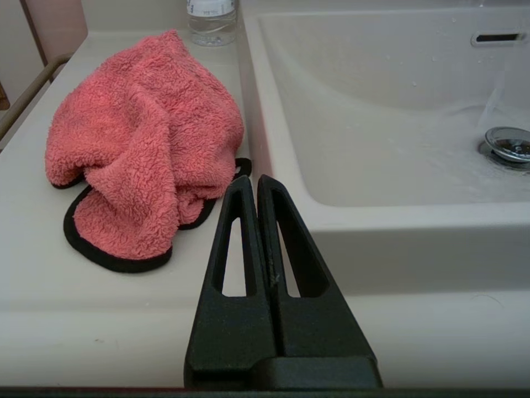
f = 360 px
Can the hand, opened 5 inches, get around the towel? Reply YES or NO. NO
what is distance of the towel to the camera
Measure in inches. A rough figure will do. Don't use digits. eight inches
